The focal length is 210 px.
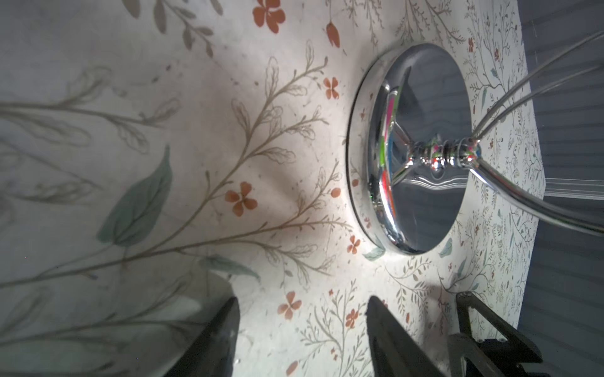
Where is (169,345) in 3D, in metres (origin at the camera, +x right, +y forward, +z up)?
(-0.052, 0.083, -0.058)

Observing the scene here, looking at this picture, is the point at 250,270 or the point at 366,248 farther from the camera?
the point at 366,248

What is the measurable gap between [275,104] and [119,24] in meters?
0.058

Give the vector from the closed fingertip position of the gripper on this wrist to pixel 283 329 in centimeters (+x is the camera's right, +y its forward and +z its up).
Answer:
(-0.9, 2.1, -2.0)

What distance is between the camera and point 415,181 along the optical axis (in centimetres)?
14.5

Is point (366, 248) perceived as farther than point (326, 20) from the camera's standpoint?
Yes

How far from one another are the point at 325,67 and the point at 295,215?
0.254 ft

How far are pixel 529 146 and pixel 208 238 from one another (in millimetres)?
630

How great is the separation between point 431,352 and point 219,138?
0.298m

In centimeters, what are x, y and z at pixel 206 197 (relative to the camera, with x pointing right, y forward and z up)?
(-3.9, 8.6, -0.3)

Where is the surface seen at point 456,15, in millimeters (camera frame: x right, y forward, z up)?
(146, 201, 154)

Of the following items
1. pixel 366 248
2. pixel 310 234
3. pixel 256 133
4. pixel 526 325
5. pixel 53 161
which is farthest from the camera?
pixel 526 325

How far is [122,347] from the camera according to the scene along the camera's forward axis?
0.075 meters

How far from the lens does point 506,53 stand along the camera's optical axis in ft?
0.977

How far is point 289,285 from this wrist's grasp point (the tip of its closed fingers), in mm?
22

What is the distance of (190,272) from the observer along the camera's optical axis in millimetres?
85

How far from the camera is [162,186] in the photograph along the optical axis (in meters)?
0.077

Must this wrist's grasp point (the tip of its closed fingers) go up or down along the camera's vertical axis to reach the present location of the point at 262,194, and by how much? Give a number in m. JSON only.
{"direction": "up", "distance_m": 0.048}

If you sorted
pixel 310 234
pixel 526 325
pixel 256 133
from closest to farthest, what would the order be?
pixel 256 133 → pixel 310 234 → pixel 526 325

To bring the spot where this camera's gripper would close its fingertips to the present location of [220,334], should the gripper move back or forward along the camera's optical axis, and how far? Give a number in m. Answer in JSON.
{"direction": "back", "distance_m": 0.021}

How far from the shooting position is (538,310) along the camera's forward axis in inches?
22.71

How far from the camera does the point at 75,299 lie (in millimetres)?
67

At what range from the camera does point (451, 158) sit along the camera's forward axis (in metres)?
0.143

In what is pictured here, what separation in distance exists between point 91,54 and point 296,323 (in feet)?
0.449

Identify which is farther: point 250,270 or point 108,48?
point 250,270

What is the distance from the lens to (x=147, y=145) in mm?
74
